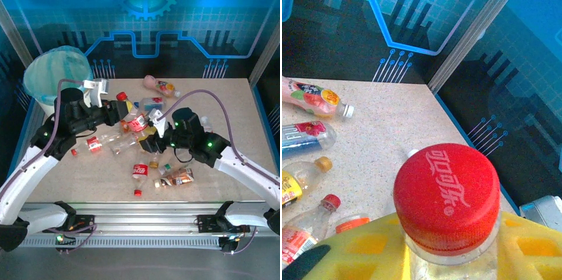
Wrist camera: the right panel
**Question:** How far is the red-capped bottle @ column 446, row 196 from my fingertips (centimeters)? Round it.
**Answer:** 4

